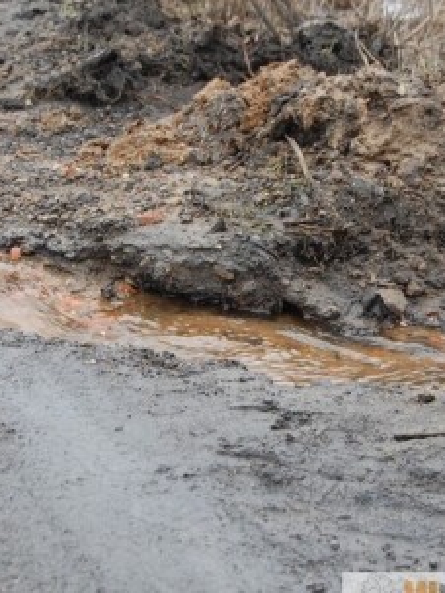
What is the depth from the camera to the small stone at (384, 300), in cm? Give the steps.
Edges: (364, 302), (409, 302)
True size across the view ≈ 22.0 cm
Size in pixels = 409 − 364 = 45 px
Focal length ≈ 1170 px
Depth = focal length × true size / size in pixels = 1170 × 22.0 / 45 = 572.0 cm
